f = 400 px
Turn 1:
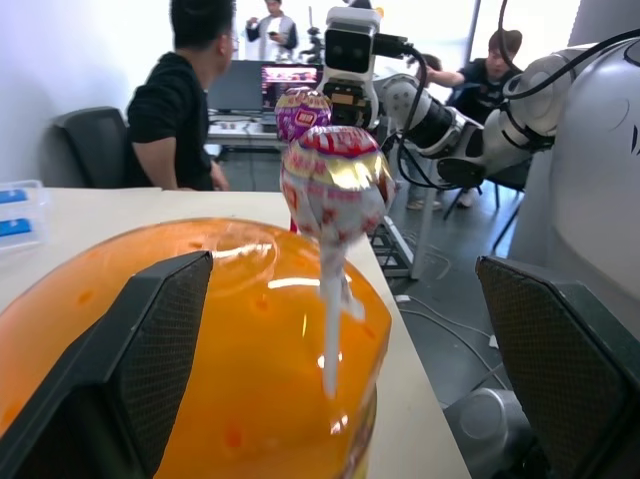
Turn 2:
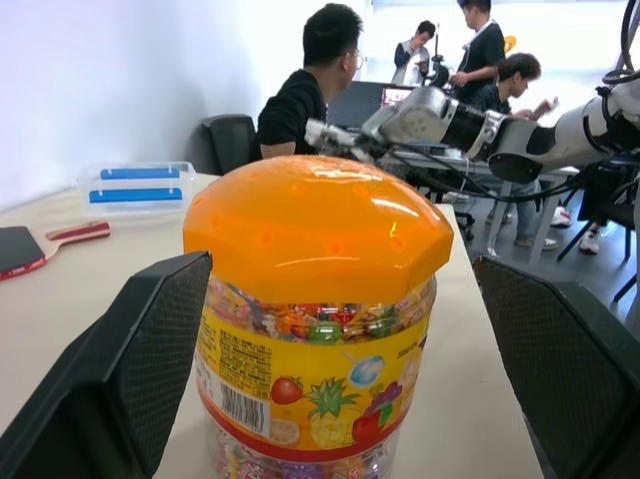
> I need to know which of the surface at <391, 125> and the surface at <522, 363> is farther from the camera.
surface at <391, 125>
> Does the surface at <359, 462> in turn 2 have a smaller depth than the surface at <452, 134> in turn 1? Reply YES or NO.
YES
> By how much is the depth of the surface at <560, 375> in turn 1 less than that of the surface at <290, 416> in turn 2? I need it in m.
0.091
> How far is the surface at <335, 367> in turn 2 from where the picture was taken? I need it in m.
0.151
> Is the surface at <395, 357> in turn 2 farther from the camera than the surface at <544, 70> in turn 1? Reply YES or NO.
NO
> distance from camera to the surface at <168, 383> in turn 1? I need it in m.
0.074
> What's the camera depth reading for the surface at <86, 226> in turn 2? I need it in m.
0.587
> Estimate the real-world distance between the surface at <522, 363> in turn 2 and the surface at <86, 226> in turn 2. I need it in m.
0.638
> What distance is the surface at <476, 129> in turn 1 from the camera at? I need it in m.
0.465
